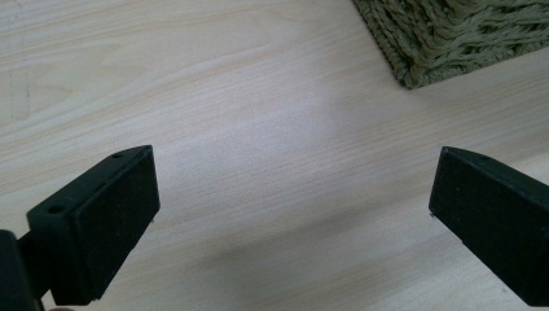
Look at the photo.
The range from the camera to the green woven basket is twelve centimetres.
